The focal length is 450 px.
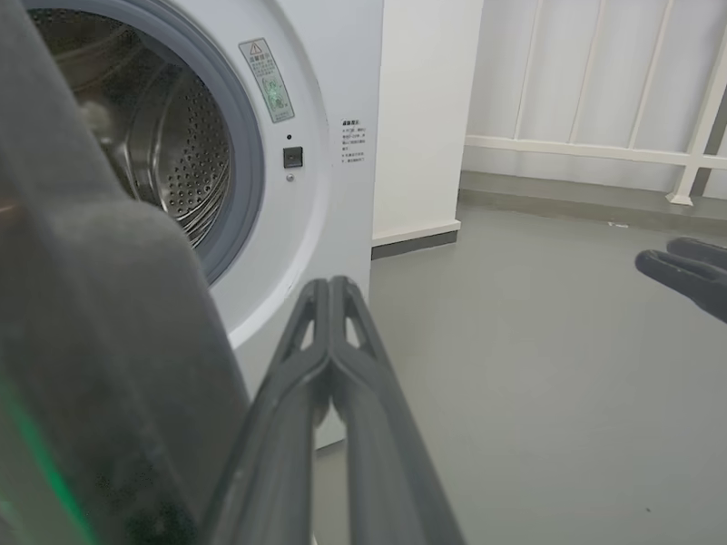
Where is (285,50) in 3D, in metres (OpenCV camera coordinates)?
(-0.077, -0.218, 0.427)

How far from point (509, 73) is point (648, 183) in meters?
0.675

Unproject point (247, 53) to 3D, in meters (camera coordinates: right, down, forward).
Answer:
(-0.111, -0.210, 0.414)

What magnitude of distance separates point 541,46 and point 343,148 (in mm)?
1491

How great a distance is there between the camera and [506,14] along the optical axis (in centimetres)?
163.4

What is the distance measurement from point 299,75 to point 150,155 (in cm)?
43.5

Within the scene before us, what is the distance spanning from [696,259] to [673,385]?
0.833m

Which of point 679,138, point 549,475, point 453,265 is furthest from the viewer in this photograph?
point 679,138

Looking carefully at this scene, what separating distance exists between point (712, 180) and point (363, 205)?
163.4 centimetres

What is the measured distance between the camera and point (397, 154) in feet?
4.052

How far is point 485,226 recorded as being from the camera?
162.3 centimetres

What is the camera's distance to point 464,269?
4.330ft

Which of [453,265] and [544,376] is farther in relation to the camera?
[453,265]

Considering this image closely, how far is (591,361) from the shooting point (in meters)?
0.960

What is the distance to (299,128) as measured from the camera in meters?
0.470

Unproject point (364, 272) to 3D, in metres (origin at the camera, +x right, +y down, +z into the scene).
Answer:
(0.000, 0.000, 0.577)

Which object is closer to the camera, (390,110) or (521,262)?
(390,110)

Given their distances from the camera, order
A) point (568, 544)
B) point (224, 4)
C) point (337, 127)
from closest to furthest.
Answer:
point (224, 4)
point (337, 127)
point (568, 544)

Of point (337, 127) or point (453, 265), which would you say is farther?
point (453, 265)

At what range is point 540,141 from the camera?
1.796 metres

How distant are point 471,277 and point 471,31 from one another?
25.92 inches

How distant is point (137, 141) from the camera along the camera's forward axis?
28.92 inches

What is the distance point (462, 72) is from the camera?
1.214 m
